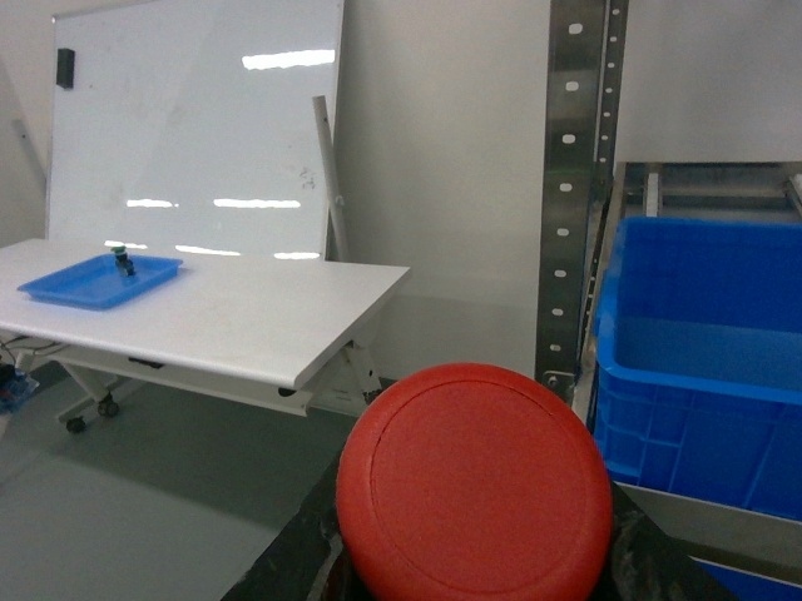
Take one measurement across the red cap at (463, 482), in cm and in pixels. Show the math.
Real span ≈ 3.8 cm
Edges: (337, 482), (609, 482)
Span in the image = 609 - 337 = 272 px
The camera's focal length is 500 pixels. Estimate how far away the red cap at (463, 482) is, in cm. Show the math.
Depth = focal length · real span / span in the image = 500 · 3.8 / 272 = 7.0 cm
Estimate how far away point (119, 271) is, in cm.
133.0
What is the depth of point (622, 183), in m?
1.135
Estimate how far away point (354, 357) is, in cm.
113.2
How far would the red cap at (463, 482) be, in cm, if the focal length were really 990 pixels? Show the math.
Depth = focal length · real span / span in the image = 990 · 3.8 / 272 = 13.8 cm
